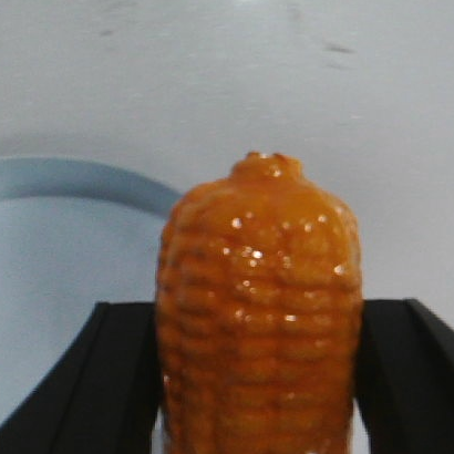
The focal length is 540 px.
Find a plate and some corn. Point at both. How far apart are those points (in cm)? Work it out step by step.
Plate: pixel (11, 244), depth ~ 19.7 cm
Corn: pixel (259, 296), depth ~ 9.3 cm
Gap in the image plane ~ 8.7 cm
Depth gap = 19.7 - 9.3 = 10.4 cm
Total distance = sqrt(gap in the image plane**2 + depth gap**2) = sqrt(8.7**2 + 10.4**2) = 13.6 cm
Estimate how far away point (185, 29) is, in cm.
21.3
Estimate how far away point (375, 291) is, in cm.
20.6
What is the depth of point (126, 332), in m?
0.098
